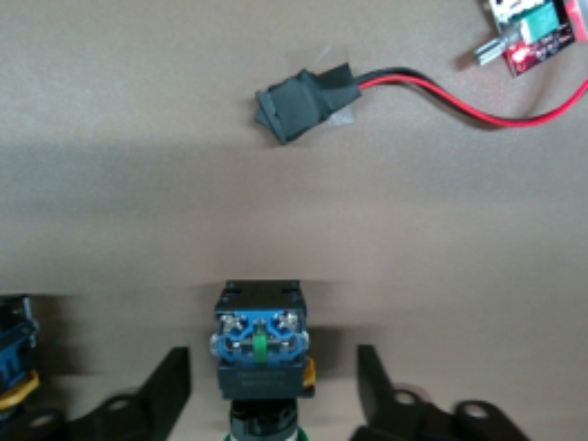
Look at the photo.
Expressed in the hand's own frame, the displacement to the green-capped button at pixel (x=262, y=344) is 0 cm left, 2 cm up and 3 cm back.
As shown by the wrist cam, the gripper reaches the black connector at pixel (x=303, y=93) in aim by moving up.
